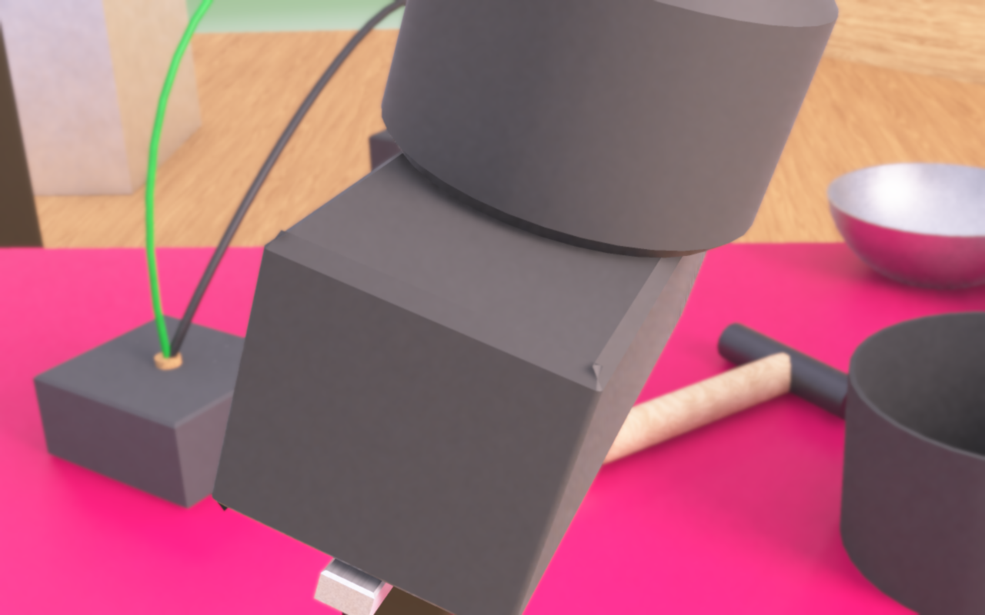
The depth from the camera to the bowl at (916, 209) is 105.6 centimetres.
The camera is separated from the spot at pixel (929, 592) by 61.0 centimetres.
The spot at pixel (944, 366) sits 71.7 centimetres from the camera.
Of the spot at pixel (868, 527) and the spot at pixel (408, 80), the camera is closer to the spot at pixel (408, 80).
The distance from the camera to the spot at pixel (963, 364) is 71.7 centimetres.
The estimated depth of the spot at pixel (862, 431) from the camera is 62.6 centimetres.
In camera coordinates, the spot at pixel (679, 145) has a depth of 18.6 centimetres.
